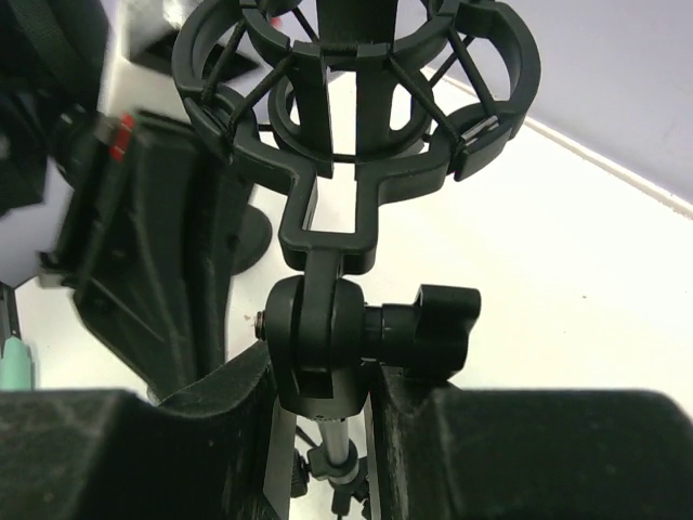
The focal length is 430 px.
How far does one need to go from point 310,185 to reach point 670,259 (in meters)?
0.44

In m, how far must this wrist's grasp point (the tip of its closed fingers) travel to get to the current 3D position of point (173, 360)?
0.08

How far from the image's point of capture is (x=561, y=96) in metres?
0.49

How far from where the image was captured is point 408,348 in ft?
0.27

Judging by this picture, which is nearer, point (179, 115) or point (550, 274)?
point (179, 115)

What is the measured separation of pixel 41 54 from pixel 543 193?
1.525ft

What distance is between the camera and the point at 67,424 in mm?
33

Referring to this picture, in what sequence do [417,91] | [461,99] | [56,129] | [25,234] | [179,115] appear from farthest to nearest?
[25,234]
[461,99]
[56,129]
[179,115]
[417,91]

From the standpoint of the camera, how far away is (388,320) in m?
0.08

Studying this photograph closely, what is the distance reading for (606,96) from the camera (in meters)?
0.45

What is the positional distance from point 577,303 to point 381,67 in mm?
375

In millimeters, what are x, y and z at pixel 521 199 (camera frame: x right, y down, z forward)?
(198, -72, 487)

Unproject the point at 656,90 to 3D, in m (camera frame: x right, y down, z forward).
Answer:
(0.290, -0.162, 0.397)

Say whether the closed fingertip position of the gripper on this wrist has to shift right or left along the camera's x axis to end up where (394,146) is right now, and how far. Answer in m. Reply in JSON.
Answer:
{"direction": "right", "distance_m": 0.020}

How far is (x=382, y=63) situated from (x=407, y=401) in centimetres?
8.3

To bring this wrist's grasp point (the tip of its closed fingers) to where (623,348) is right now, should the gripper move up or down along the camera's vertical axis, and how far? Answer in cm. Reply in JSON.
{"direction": "down", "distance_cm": 5.7}

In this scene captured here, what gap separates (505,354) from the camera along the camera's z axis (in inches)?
15.70

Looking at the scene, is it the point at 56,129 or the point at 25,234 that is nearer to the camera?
the point at 56,129

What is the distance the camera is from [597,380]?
366mm

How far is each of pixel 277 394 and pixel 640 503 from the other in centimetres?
7.6

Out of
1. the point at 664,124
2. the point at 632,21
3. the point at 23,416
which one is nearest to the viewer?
the point at 23,416

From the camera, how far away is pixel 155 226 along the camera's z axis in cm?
17.8

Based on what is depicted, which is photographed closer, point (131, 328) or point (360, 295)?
point (360, 295)

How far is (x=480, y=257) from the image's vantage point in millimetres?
461

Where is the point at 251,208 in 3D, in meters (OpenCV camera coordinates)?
(-0.133, -0.073, 0.579)

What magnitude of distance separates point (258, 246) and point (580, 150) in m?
0.41

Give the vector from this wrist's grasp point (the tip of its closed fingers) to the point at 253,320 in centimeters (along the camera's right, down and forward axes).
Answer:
(-10.5, 4.8, 34.6)
